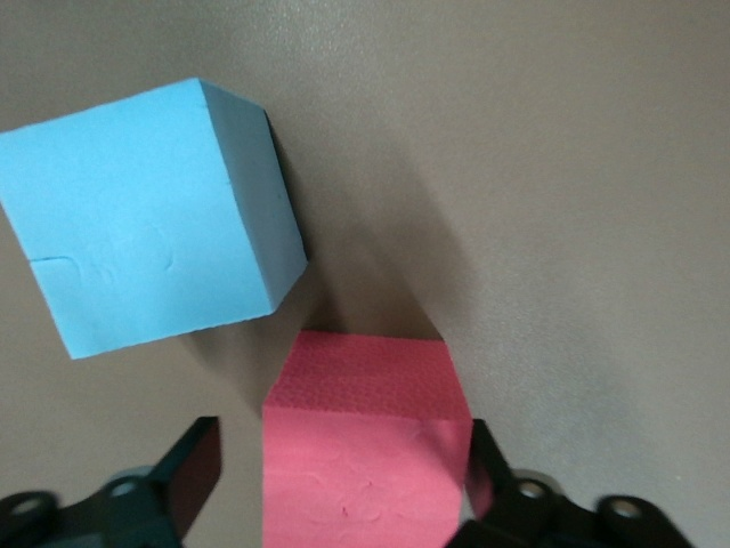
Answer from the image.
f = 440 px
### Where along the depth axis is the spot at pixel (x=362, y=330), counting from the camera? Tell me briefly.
Along the camera's viewing axis, the spot at pixel (x=362, y=330) is 7 in out.

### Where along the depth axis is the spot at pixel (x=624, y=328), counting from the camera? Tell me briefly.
Along the camera's viewing axis, the spot at pixel (x=624, y=328) is 7 in out.

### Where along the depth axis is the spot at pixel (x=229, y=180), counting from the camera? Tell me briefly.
Along the camera's viewing axis, the spot at pixel (x=229, y=180) is 4 in out.

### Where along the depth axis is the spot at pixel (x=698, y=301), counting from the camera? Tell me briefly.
Along the camera's viewing axis, the spot at pixel (x=698, y=301) is 7 in out.

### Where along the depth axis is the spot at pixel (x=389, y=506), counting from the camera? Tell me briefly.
Along the camera's viewing axis, the spot at pixel (x=389, y=506) is 5 in out.

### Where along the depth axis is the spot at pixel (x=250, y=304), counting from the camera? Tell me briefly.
Along the camera's viewing axis, the spot at pixel (x=250, y=304) is 5 in out.

